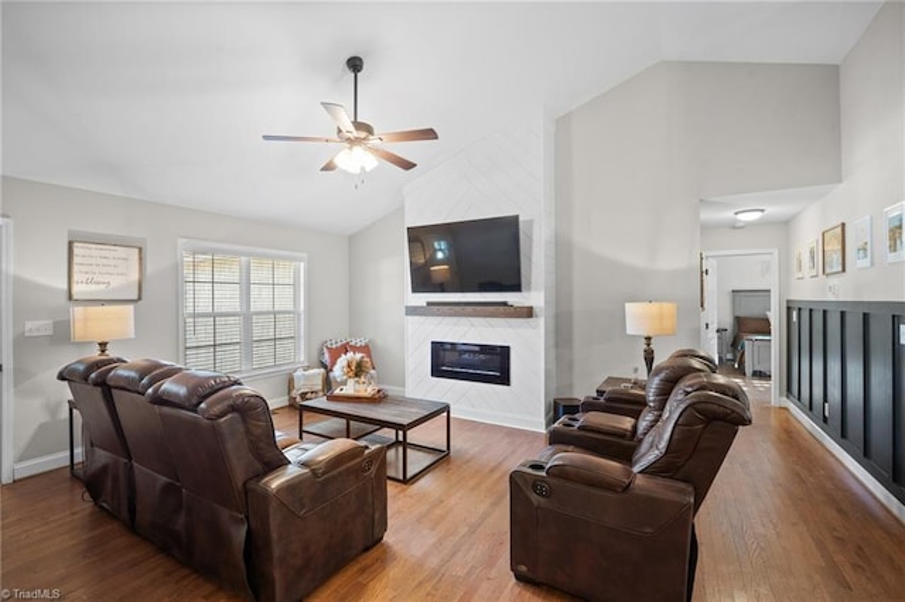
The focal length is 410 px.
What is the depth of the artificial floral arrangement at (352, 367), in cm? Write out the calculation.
Opposite edges: (331, 372), (373, 366)
Physical span ≈ 39.3 cm
Apparent span = √((373 - 331)² + (372 - 366)²) = 42 px
Distance = focal length · physical span / apparent span = 410 · 39.3 / 42 = 383.6 cm
